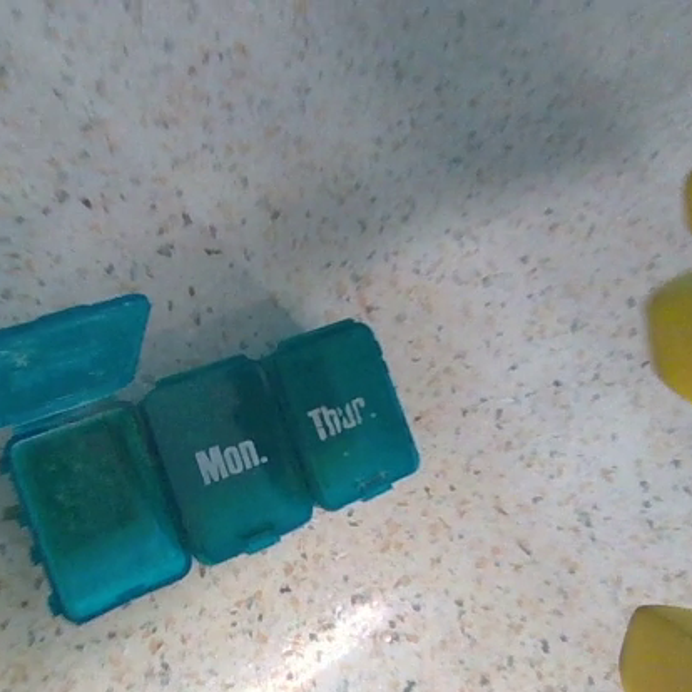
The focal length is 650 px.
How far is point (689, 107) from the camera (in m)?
0.246
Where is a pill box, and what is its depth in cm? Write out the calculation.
Location: (201, 472)
Edge pixels: (15, 484), (378, 346)
Size in the image = √((378 - 15)² + (484 - 346)²) = 388 px
Real size ≈ 8.3 cm
Distance = focal length · real size / size in the image = 650 · 8.3 / 388 = 13.9 cm
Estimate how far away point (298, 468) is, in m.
0.143
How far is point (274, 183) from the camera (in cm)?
17.4
